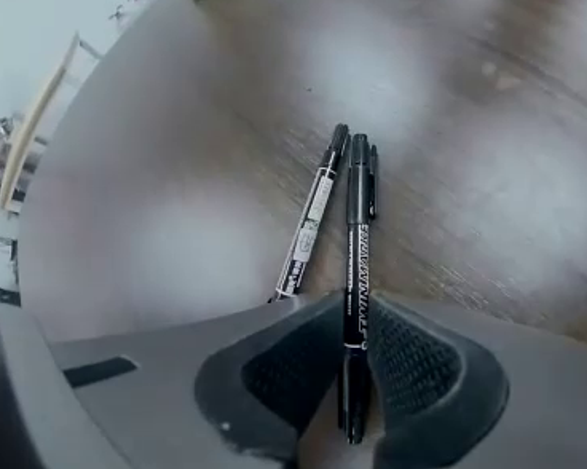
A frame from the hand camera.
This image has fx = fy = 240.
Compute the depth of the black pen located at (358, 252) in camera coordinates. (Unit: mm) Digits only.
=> 117
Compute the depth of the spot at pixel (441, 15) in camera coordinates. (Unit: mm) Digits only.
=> 106
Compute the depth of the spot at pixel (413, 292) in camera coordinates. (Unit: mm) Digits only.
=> 113
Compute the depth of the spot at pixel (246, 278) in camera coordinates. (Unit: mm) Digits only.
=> 151
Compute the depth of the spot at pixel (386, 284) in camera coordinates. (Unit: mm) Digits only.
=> 116
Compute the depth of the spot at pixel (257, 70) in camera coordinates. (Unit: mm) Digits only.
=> 170
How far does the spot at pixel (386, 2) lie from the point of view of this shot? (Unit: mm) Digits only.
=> 126
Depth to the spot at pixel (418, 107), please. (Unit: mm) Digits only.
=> 111
